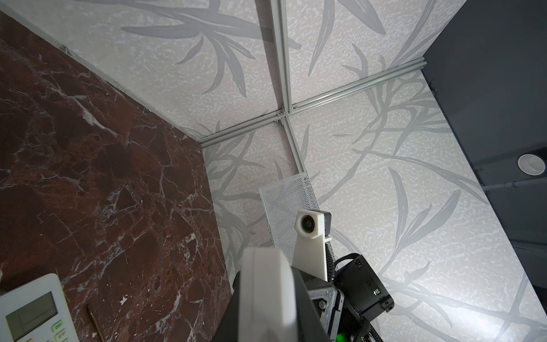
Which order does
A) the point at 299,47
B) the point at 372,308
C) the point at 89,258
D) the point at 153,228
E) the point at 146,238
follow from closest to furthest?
the point at 372,308 < the point at 89,258 < the point at 146,238 < the point at 153,228 < the point at 299,47

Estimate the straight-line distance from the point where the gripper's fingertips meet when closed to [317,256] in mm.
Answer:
162

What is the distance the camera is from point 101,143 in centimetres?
34.4

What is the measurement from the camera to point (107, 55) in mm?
390

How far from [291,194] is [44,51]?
64.8 cm

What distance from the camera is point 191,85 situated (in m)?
0.541

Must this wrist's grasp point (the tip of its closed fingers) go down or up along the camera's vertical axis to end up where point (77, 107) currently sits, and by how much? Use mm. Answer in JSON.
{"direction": "up", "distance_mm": 150}

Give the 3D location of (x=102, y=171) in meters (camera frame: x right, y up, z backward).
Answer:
(-0.294, -0.002, -0.330)

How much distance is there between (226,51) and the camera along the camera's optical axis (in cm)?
47.7

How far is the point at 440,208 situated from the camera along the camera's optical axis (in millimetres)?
678

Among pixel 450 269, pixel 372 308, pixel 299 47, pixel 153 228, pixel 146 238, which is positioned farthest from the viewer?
pixel 450 269

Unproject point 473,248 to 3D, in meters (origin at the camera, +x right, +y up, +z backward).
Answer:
(0.673, -0.244, -0.640)

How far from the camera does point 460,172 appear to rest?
27.01 inches

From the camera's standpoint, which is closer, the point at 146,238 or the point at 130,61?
the point at 146,238

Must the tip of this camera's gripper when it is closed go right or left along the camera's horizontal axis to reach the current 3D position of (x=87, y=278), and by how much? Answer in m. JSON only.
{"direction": "left", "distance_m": 0.255}

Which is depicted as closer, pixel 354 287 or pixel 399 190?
pixel 354 287

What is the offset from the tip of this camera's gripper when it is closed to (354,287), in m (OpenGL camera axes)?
(0.113, -0.099, -0.167)

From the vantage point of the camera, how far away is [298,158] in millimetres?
744

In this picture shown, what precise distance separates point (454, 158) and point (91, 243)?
1029 millimetres

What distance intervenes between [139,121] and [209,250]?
1.303ft

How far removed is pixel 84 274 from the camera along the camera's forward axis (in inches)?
10.30

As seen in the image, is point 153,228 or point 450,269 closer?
point 153,228

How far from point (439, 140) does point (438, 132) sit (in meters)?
0.030

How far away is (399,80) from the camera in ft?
2.549

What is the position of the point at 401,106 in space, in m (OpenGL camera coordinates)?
(0.513, 0.238, -0.759)

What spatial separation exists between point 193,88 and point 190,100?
2.03 inches

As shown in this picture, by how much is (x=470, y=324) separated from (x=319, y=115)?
820 mm
